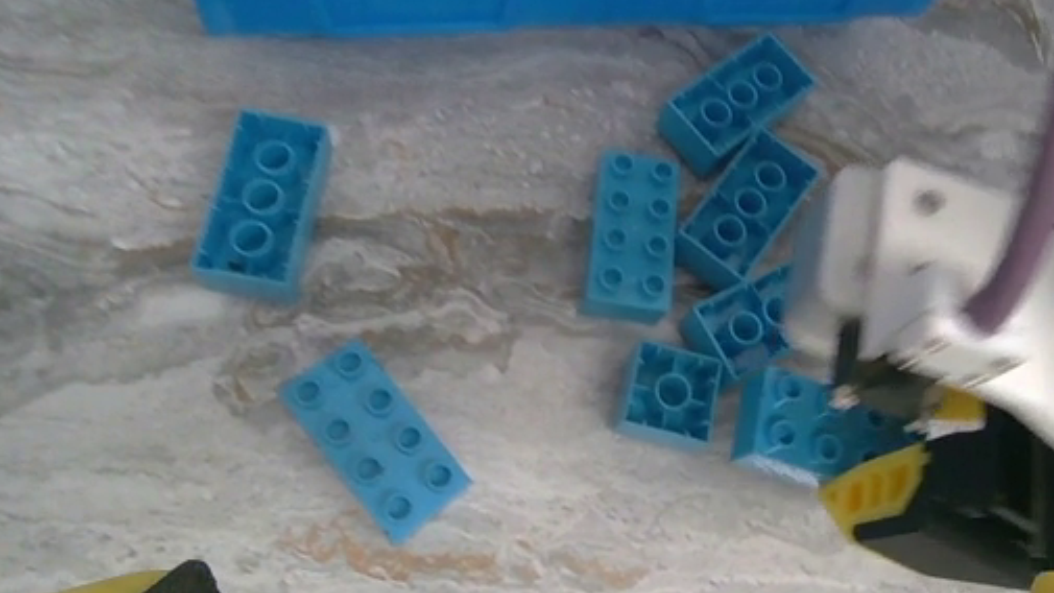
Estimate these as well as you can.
Query: From the camera, which is not to the left of the other, the studs-up brick at x=627, y=282 or the blue brick at x=353, y=412?
Result: the studs-up brick
Query: Suppose wrapping paper unrolled sideways across the frame reached the blue brick at x=353, y=412 first and the studs-up brick at x=627, y=282 second. Which edge, left or right, did it start at?
Result: left
Query: If objects were handed over in order from the top of the image to the bottom, which of the blue brick at x=353, y=412 or the studs-up brick at x=627, y=282 would be handed over first?
Result: the studs-up brick
Query: Viewing this photo on a small screen that starts at the top and scrolls down, which of the blue brick at x=353, y=412 or the studs-up brick at x=627, y=282 comes into view last?
Result: the blue brick
